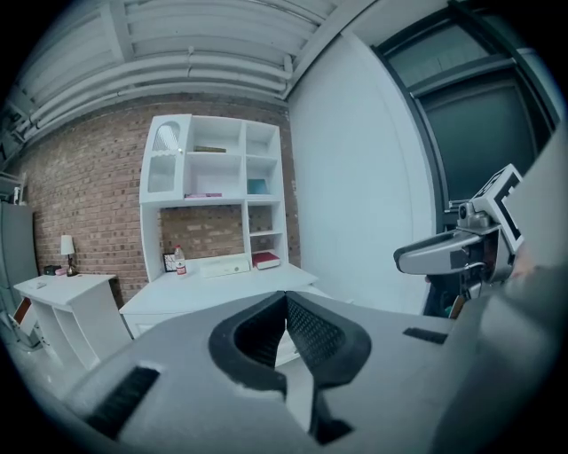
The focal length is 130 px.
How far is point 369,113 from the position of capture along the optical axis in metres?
0.605

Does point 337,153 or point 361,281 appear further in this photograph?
point 337,153

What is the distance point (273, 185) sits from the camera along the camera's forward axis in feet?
3.688

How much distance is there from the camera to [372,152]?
662 millimetres

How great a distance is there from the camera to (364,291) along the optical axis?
78.1 centimetres

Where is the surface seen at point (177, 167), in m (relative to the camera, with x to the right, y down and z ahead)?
(-0.680, -0.381, 0.682)

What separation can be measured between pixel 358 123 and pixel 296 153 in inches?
30.15

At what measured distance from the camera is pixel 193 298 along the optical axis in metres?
0.524

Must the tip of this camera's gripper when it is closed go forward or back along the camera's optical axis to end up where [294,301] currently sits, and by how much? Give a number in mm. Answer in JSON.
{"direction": "back", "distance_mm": 20}

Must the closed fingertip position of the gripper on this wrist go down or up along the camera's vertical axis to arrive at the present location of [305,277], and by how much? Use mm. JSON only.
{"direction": "down", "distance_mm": 245}

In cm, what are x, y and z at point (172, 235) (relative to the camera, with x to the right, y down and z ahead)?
(-93.2, 7.5, 93.8)

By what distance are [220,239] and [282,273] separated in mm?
644

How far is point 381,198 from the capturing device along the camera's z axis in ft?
2.170

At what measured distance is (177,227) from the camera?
95.4 centimetres

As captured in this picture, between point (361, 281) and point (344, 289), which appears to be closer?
point (361, 281)

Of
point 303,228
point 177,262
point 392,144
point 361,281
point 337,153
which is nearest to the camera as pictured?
point 392,144

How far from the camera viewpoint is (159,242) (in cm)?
84.8

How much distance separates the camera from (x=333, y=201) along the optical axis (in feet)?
3.283

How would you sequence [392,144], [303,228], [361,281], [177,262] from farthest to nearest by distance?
[303,228] > [361,281] > [177,262] > [392,144]

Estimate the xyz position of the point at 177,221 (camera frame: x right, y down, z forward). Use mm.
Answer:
(-895, -45, 954)

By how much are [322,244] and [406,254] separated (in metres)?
0.994

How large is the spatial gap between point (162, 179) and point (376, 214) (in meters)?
1.335

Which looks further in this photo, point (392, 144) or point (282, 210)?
point (282, 210)

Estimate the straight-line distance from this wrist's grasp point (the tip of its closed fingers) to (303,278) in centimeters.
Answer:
67.4

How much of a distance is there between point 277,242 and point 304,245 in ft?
1.224

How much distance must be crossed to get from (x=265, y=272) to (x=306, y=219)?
2.300 feet

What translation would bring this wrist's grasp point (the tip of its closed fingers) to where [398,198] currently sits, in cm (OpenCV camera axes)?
(59.4, -20.3, 46.2)
